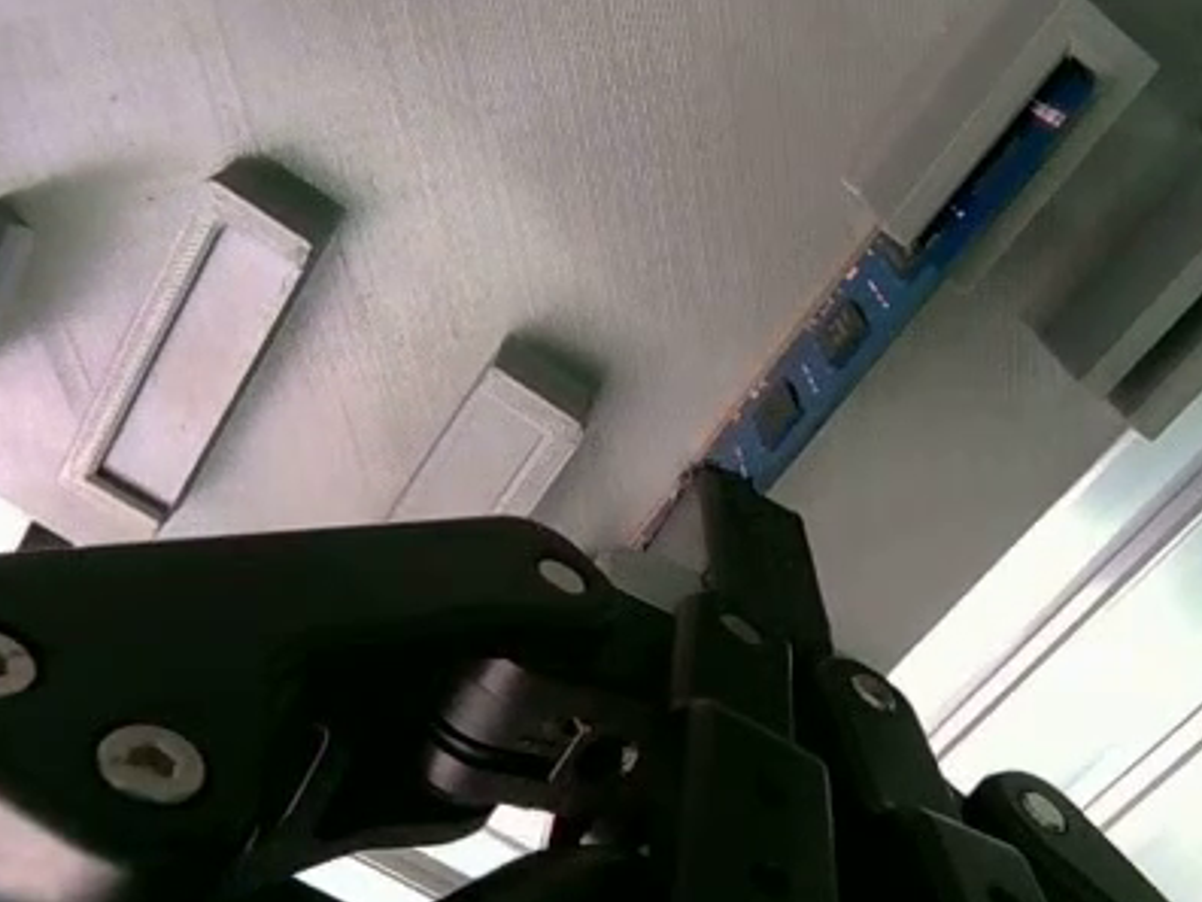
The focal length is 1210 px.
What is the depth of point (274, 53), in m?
0.17
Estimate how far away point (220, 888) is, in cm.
7.6
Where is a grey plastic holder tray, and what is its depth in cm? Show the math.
Position in the image: (210, 317)
Edges: (108, 505), (287, 173)
Size in the image = sqrt((287 - 108)^2 + (505 - 173)^2) = 377 px
True size: about 6.0 cm
Depth = focal length * true size / size in the image = 1210 * 6.0 / 377 = 19.3 cm
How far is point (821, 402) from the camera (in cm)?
16.7
